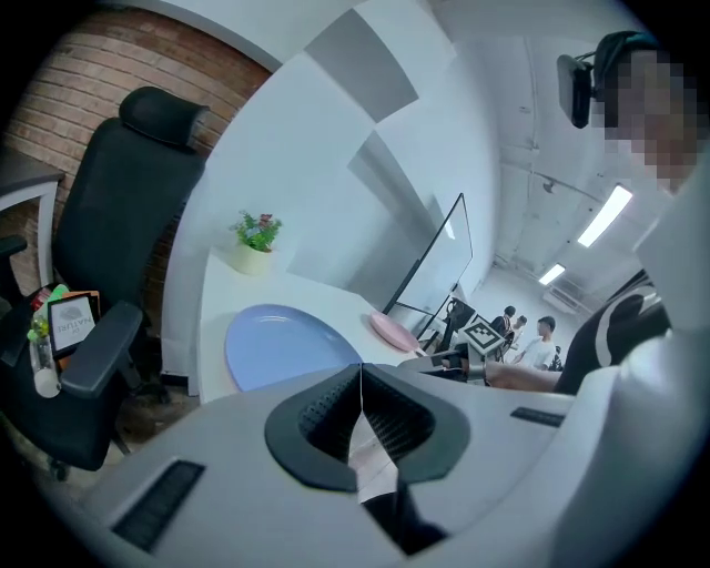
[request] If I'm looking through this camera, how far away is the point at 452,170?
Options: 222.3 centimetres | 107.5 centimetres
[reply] 107.5 centimetres
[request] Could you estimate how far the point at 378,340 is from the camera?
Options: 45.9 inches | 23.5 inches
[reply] 23.5 inches
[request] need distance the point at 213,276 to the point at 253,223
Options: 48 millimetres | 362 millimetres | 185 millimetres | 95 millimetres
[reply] 185 millimetres
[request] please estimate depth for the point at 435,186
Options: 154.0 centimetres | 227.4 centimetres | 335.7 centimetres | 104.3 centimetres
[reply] 104.3 centimetres
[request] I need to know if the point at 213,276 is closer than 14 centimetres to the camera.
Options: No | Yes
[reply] No
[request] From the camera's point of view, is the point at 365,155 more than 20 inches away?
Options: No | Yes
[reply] Yes
